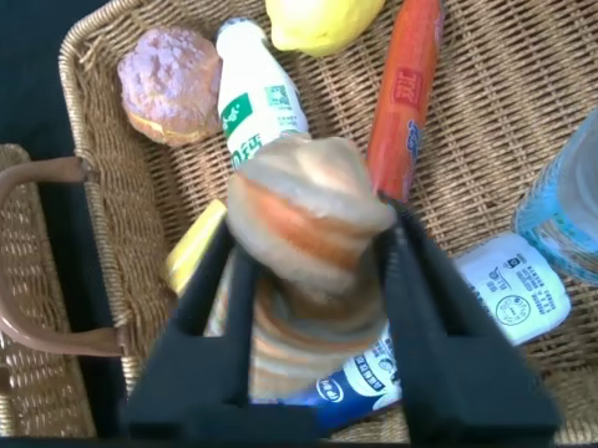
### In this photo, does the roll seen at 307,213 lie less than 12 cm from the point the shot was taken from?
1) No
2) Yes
2

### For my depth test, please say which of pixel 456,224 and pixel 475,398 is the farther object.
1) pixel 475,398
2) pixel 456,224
2

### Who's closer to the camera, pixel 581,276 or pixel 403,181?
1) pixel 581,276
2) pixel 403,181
1

